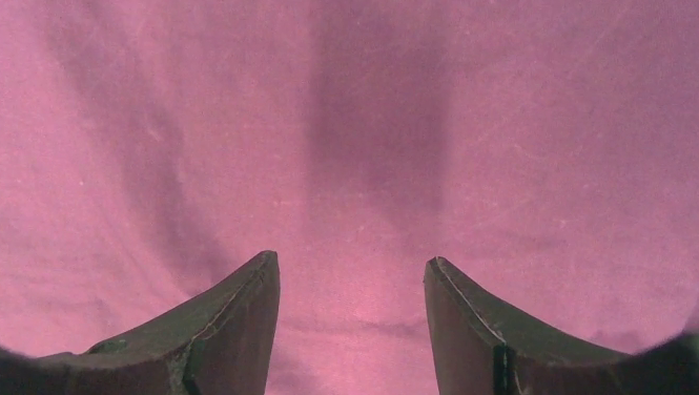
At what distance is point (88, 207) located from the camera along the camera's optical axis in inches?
8.11

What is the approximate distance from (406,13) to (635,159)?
111 mm

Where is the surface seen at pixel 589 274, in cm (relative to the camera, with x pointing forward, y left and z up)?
(20.3, -11.0, -3.5)

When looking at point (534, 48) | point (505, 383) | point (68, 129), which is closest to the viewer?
point (505, 383)

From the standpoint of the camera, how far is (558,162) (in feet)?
0.611

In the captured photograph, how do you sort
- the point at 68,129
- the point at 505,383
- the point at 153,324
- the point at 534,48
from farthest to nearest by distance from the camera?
the point at 68,129
the point at 534,48
the point at 153,324
the point at 505,383

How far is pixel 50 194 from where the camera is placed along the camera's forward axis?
8.07 inches

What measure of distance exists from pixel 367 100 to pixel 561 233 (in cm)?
10.3

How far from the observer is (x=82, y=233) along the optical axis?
21.1 centimetres

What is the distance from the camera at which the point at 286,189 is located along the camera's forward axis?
0.649 ft

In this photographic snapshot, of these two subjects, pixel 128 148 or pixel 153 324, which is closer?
pixel 153 324

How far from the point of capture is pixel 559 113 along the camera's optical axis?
0.589 feet

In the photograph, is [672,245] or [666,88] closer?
[666,88]

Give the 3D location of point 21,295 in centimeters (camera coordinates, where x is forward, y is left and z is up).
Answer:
(22.5, 16.3, -4.9)

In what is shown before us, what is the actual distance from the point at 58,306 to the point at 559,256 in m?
0.242

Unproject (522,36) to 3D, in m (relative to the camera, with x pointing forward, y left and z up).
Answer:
(0.171, -0.065, 0.061)

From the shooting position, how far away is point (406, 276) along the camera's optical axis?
0.685 feet

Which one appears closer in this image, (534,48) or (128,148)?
(534,48)

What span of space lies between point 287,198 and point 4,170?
0.413ft

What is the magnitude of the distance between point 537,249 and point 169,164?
165 mm

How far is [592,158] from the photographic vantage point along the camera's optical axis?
0.185 metres

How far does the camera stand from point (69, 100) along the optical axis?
0.190m
